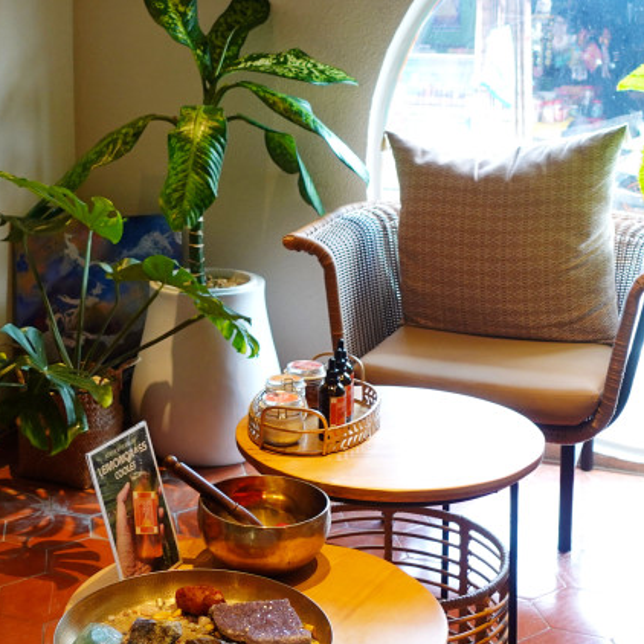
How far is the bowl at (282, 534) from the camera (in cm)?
166.0
